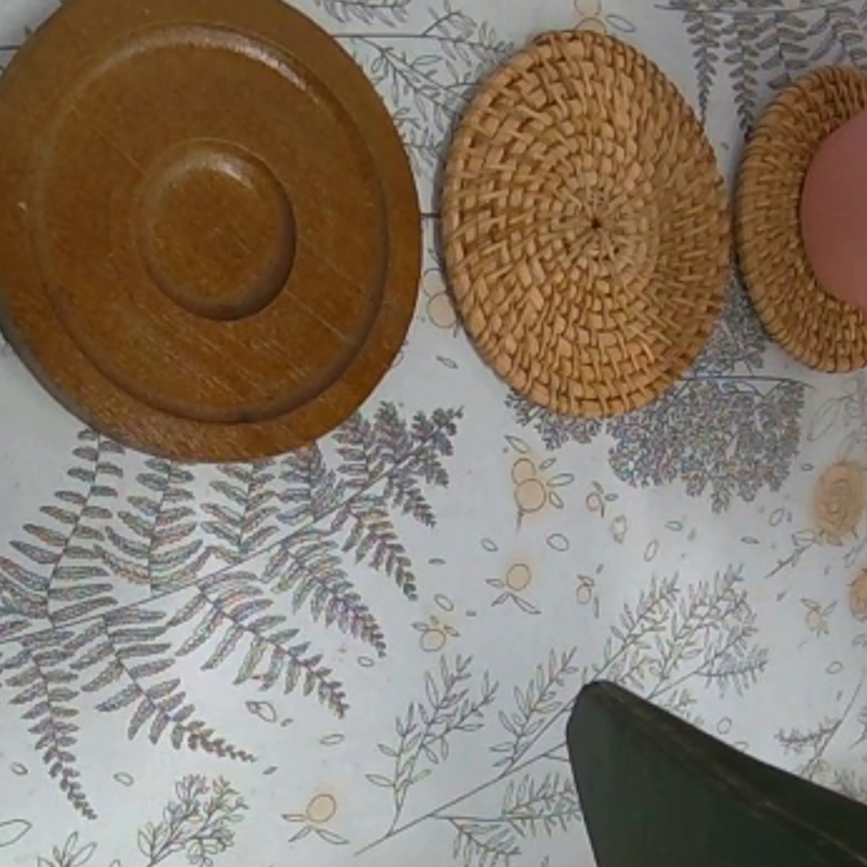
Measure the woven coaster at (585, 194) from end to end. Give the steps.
True span ≈ 10.6 cm
Edges: (585, 33), (585, 414)
Span in the image = 414 - 33 = 381 px
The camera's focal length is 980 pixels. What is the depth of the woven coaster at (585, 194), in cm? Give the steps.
Depth = focal length · true span / span in the image = 980 · 10.6 / 381 = 27.3 cm
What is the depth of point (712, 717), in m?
0.33
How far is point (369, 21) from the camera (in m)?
0.25
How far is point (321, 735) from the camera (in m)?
0.26
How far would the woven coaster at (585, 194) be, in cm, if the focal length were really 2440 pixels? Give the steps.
Depth = focal length · true span / span in the image = 2440 · 10.6 / 381 = 67.9 cm
